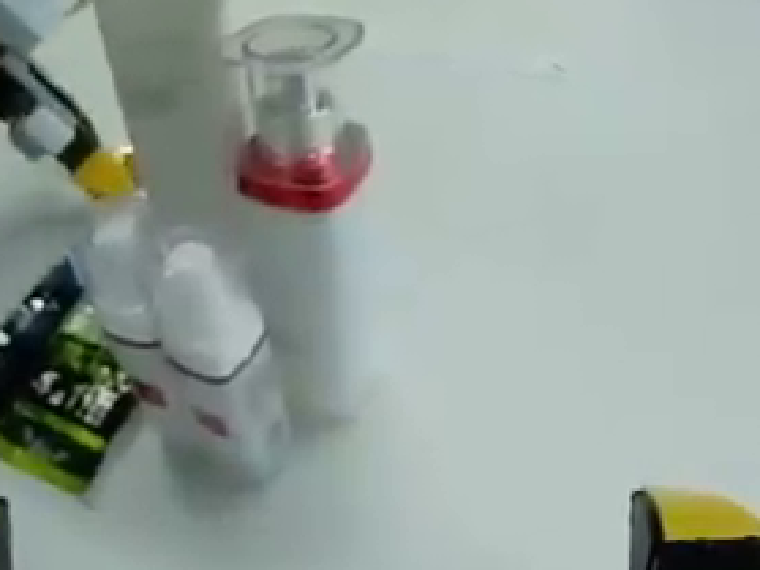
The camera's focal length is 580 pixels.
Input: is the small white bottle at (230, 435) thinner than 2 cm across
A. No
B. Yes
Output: A
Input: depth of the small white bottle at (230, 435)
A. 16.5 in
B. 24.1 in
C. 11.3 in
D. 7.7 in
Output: D
